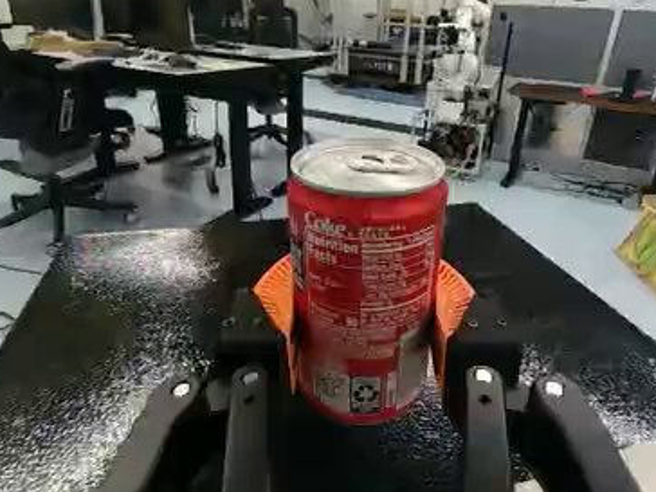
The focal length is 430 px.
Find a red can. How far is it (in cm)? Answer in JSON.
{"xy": [366, 240], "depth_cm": 13.6}
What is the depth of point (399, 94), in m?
5.811
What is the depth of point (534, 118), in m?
3.184
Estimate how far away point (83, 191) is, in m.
2.181
